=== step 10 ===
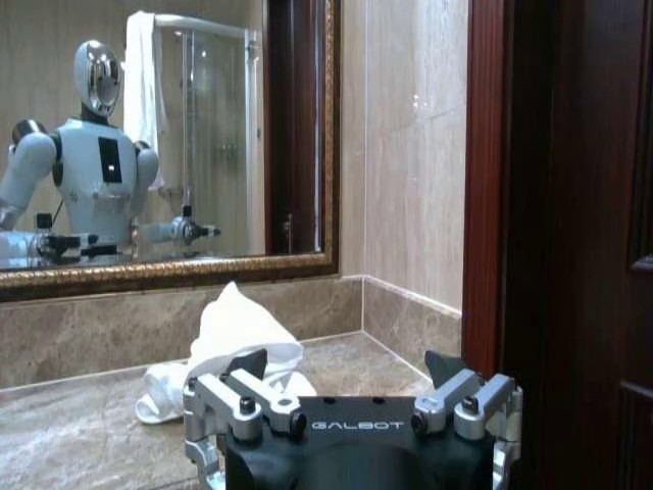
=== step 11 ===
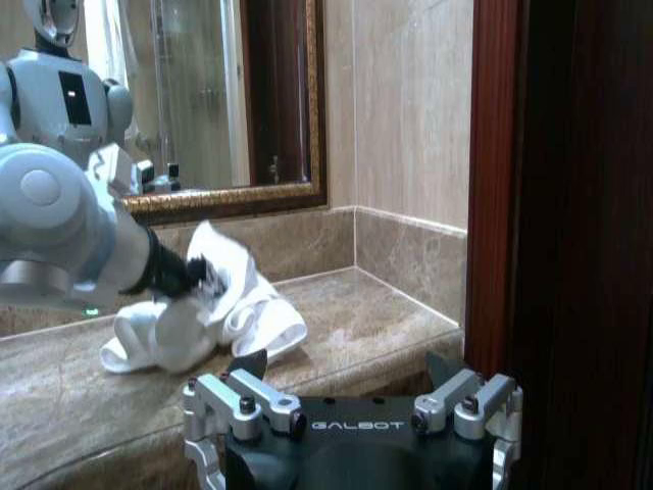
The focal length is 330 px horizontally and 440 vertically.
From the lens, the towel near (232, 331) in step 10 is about 0.552 meters away.
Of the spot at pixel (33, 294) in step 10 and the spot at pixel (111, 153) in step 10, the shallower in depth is the spot at pixel (33, 294) in step 10.
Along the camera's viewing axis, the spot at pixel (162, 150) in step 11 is 2.230 meters out.
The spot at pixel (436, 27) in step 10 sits 0.648 meters from the camera.
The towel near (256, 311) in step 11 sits 0.460 meters from the camera.
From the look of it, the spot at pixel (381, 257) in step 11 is 0.721 meters from the camera.
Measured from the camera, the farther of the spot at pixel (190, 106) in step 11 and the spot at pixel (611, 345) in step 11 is the spot at pixel (190, 106) in step 11.
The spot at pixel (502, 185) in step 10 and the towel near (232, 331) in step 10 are 0.464 meters apart.
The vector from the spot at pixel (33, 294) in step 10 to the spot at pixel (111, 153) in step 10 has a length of 0.728 meters.
